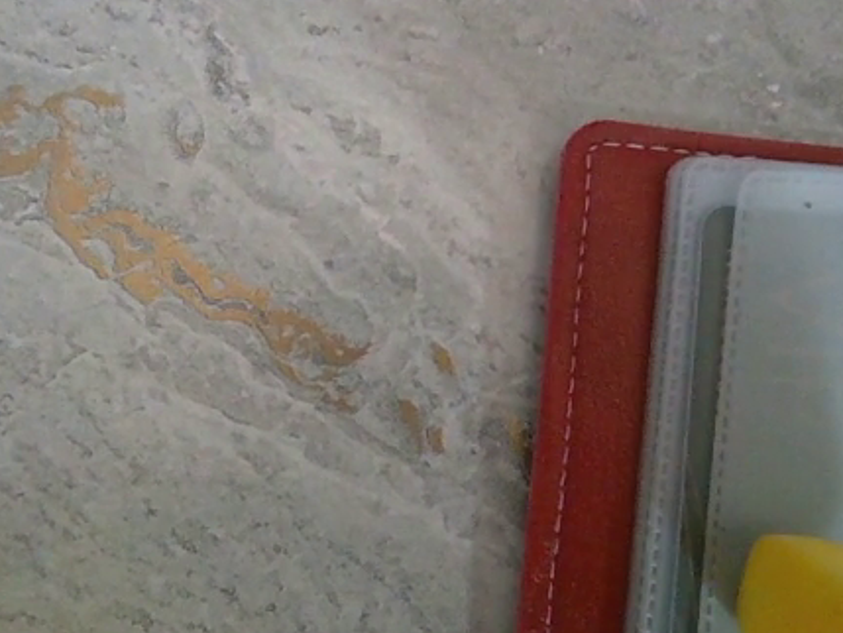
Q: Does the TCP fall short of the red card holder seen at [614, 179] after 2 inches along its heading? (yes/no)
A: No
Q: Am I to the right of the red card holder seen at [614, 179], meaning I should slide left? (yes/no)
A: No
